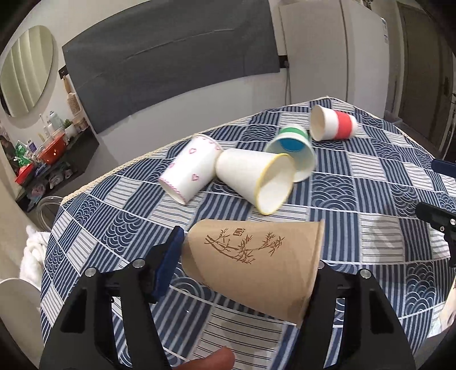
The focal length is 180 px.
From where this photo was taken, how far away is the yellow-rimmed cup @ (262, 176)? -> Maybe 17.6cm.
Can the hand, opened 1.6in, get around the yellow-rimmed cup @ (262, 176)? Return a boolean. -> False
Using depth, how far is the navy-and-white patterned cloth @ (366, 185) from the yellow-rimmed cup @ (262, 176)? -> Somewhere around 18.9cm.
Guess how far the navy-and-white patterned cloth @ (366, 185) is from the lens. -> The camera is 21.3cm from the navy-and-white patterned cloth @ (366, 185).
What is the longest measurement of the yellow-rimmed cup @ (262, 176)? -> close to 10.2cm
